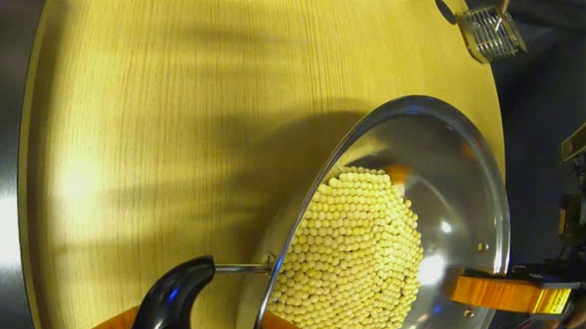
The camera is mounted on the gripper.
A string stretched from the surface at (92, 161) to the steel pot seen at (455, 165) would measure 26.5 centimetres.
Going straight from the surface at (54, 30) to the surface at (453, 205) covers 34.7 centimetres.
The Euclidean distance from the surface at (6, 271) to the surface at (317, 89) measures 24.7 centimetres.
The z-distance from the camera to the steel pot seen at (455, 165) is 23.7 centimetres.
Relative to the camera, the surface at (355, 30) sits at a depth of 28.1 centimetres.
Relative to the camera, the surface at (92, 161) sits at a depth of 15.9 centimetres.
